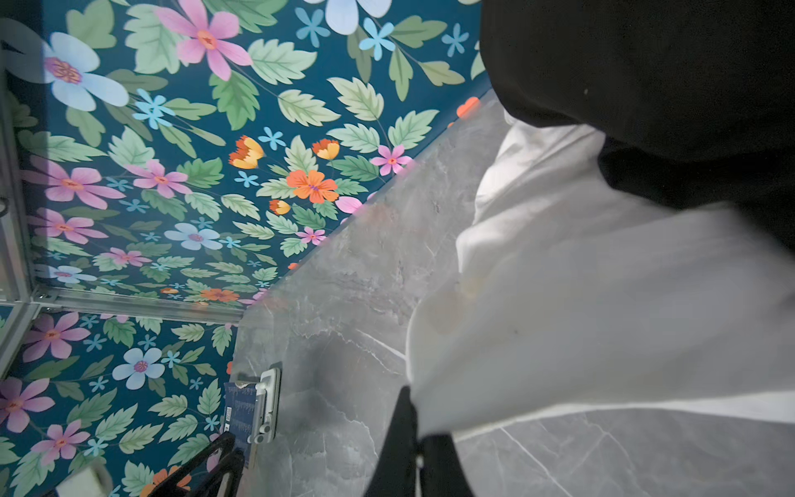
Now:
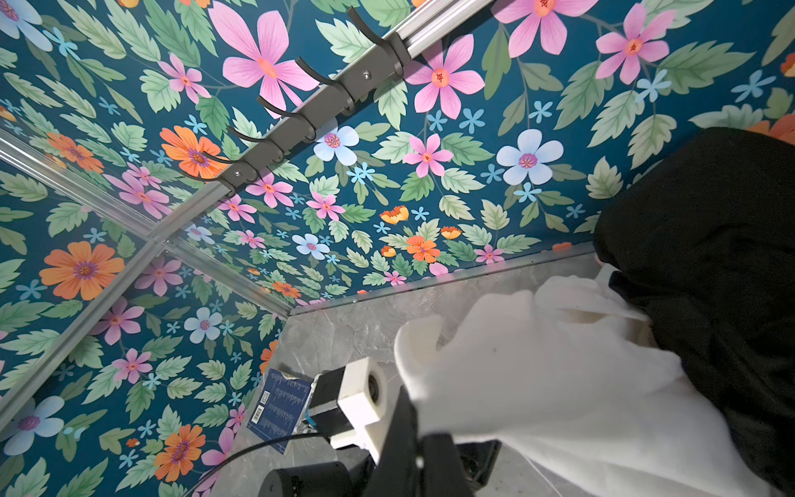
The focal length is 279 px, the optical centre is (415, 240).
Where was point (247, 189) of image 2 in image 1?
[50, 197]
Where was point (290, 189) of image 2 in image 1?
[97, 175]
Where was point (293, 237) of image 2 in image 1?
[167, 235]
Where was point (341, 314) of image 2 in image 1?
[276, 297]
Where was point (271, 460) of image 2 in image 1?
[243, 477]
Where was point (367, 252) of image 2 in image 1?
[259, 218]
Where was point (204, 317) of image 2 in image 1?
[137, 359]
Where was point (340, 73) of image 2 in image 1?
out of view
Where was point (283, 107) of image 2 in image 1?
out of view
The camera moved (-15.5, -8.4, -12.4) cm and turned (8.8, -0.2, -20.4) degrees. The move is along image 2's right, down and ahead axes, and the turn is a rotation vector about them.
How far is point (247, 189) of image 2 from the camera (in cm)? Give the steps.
Same point in image 1: (50, 197)
Lens distortion: small
Corrected for the turn = (50, 197) rotated by (-8.8, 0.2, 20.4) degrees = (97, 122)
Parallax in x = 97 - 247 = -150 px
Pixels from centre = 97 - 415 = -318 px
Depth = (focal length * move right - pixels from centre * move ahead) / parallax = (279 * (-15.5) - (-318) * (-12.4)) / (-150) = (-4324.5 - 3943.2) / (-150) = -8267.7 / (-150) = 55.1 cm
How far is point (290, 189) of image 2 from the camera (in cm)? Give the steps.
Same point in image 1: (97, 175)
Lens distortion: small
Corrected for the turn = (97, 175) rotated by (-8.8, 0.2, 20.4) degrees = (148, 118)
Parallax in x = 148 - 290 = -142 px
Pixels from centre = 148 - 415 = -267 px
Depth = (focal length * move right - pixels from centre * move ahead) / parallax = (279 * (-15.5) - (-267) * (-12.4)) / (-142) = (-4324.5 - 3310.8) / (-142) = -7635.3 / (-142) = 53.8 cm
